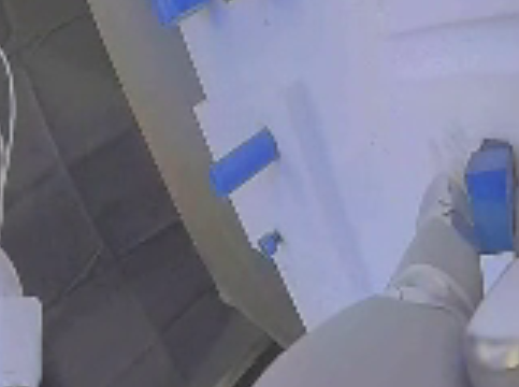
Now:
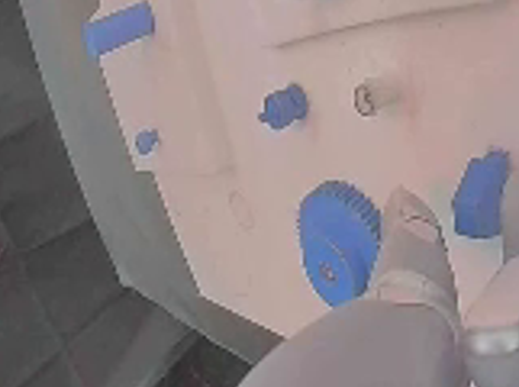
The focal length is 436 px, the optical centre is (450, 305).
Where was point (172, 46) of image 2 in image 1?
[302, 180]
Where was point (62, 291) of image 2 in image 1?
[156, 288]
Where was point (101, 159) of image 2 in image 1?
[204, 203]
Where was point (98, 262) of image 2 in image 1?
[190, 258]
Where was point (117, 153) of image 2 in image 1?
[224, 206]
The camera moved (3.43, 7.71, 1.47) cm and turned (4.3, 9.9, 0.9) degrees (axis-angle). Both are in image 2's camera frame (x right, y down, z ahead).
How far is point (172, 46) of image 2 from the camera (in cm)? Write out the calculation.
In image 1: (302, 180)
Lens distortion: too large to triangulate
Estimated depth ≈ 19.4 cm
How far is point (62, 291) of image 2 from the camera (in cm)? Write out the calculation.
In image 1: (156, 288)
Lens distortion: too large to triangulate
Estimated depth ≈ 88.4 cm
